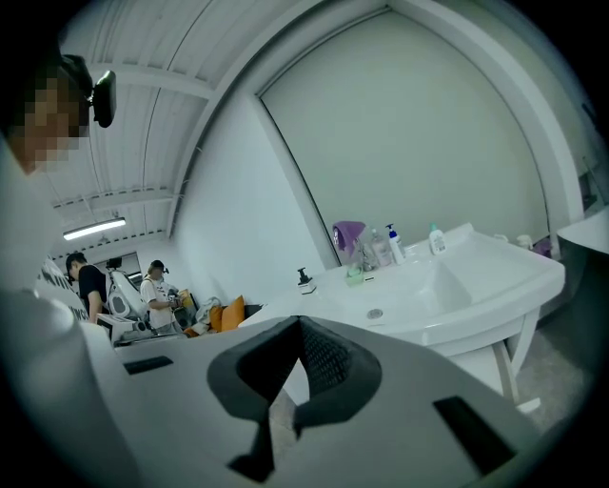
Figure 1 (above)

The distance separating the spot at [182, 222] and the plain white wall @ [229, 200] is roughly 198 centimetres.
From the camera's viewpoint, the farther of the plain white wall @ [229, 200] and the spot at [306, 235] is the plain white wall @ [229, 200].
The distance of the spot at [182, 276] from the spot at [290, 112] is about 419 centimetres.
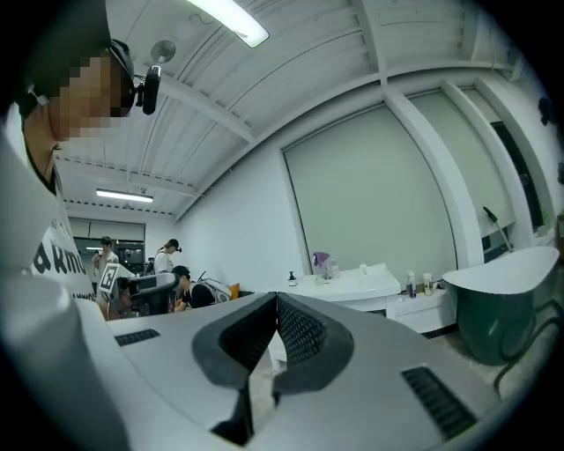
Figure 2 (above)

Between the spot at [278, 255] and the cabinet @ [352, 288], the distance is 90 centimetres.
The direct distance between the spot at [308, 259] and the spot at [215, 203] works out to 202 centimetres.
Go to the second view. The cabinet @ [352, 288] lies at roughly 76 centimetres from the camera.
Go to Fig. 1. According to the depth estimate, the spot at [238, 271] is 143 centimetres from the camera.
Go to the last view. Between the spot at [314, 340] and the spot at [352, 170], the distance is 159 centimetres.
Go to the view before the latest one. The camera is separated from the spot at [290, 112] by 89 centimetres.
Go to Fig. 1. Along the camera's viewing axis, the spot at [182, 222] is 232 centimetres out.
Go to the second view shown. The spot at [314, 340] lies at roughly 6 centimetres from the camera.
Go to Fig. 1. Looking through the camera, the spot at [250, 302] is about 145 centimetres away.
